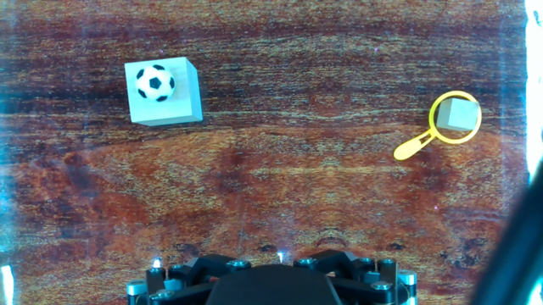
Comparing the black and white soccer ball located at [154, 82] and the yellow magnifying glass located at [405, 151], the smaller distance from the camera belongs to the black and white soccer ball.
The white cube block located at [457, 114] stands 3.1 cm high.
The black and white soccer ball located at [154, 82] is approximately 3.4 cm in width.
